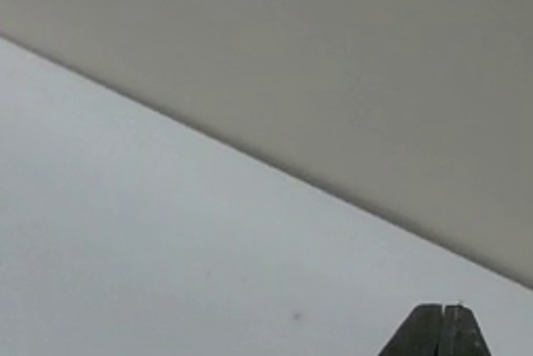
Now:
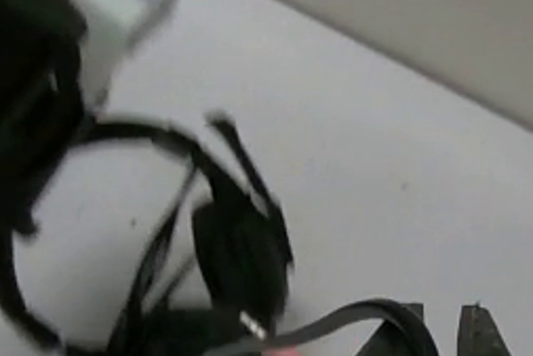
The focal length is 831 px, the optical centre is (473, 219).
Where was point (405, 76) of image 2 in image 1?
[307, 194]
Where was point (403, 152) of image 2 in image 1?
[299, 277]
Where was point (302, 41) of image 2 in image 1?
[196, 160]
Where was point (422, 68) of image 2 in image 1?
[325, 184]
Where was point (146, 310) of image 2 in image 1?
out of view
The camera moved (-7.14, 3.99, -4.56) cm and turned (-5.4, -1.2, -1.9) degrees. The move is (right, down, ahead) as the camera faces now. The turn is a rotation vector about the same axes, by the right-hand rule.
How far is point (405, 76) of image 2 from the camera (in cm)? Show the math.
Match in image 1: (307, 194)
Lens distortion: small
Without the rotation = (307, 194) rotated by (5.4, 1.2, 1.9) degrees = (326, 110)
Shift in x = 326 - 405 = -79 px
Pixels from centre = 326 - 473 = -147 px
Depth = (focal length * move right - pixels from centre * move ahead) / shift = (831 * (-7.14) - (-147) * (-4.56)) / (-79) = (-5933.34 - 670.32) / (-79) = -6603.66 / (-79) = 83.6 cm
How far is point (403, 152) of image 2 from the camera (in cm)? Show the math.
Match in image 1: (299, 277)
Lens distortion: small
Without the rotation = (299, 277) rotated by (5.4, 1.2, 1.9) degrees = (317, 193)
Shift in x = 317 - 403 = -86 px
Pixels from centre = 317 - 473 = -156 px
Depth = (focal length * move right - pixels from centre * move ahead) / shift = (831 * (-7.14) - (-156) * (-4.56)) / (-86) = (-5933.34 - 711.36) / (-86) = -6644.7 / (-86) = 77.3 cm
